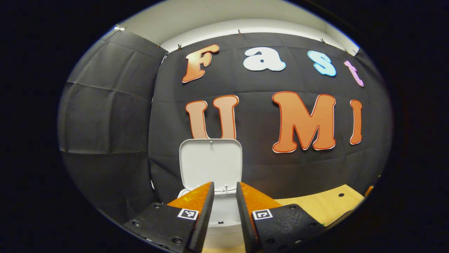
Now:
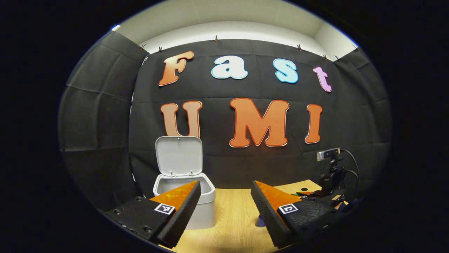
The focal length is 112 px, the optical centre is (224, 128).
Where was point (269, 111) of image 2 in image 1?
[317, 107]
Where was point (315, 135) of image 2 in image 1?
[358, 135]
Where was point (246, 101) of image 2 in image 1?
[291, 95]
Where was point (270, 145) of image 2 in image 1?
[318, 148]
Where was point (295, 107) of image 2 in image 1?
[339, 103]
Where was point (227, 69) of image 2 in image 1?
[261, 61]
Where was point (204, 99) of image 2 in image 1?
[239, 94]
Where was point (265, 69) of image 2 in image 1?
[302, 61]
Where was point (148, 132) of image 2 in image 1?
[170, 135]
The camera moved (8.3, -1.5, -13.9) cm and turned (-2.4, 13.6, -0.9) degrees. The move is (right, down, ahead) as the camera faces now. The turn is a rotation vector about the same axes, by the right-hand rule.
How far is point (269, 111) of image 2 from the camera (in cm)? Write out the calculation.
Match in image 1: (317, 107)
Lens distortion: too large to triangulate
Depth by eye ≈ 65.9 cm
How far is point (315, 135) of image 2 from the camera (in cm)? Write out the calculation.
Match in image 1: (358, 135)
Lens distortion: too large to triangulate
Depth by eye ≈ 63.0 cm
